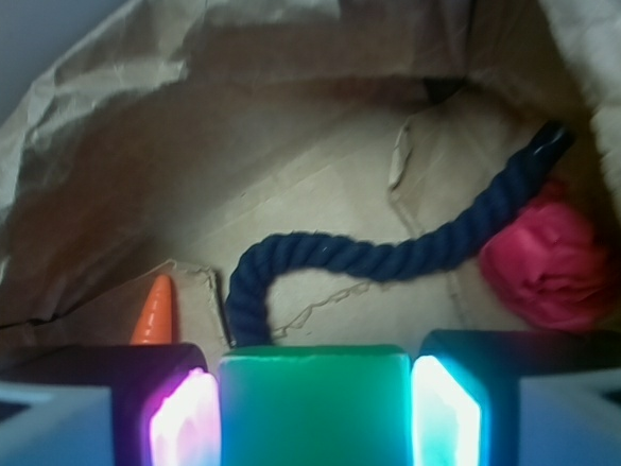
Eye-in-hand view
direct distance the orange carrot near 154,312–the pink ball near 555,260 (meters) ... 0.17
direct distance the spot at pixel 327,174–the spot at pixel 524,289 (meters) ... 0.10
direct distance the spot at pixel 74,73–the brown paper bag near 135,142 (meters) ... 0.05
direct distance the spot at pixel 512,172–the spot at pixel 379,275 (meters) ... 0.07
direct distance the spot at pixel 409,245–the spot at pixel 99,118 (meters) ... 0.13
